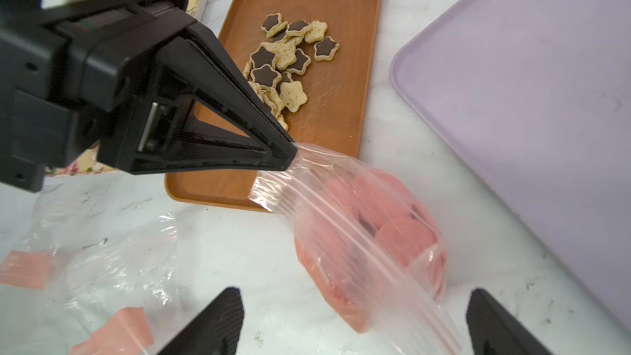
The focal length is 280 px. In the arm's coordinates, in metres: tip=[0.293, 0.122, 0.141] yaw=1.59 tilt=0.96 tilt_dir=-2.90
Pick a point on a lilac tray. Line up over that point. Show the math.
Lilac tray: at (584, 78)
Spot straight below the gripper: (408, 305)
Error right in the image: about 0.156 m
Error up in the image: about 0.153 m
Image right, in the arm's axes = (cos(yaw), sin(yaw)) = (cos(1.59), sin(1.59)) = (-0.019, 1.000)
Image up, in the arm's axes = (-sin(yaw), cos(yaw)) = (-1.000, -0.019)
Move = error right * image right + error up * image up = 0.156 * (-0.019, 1.000) + 0.153 * (-1.000, -0.019) = (-0.156, 0.153) m
New position = tip + move = (0.293, 0.122) + (-0.156, 0.153) = (0.137, 0.275) m
Length of the move = sqrt((-0.156)^2 + 0.153^2) = 0.219 m
Already lined up (within 0.02 m)? 0.219 >= 0.02, so no
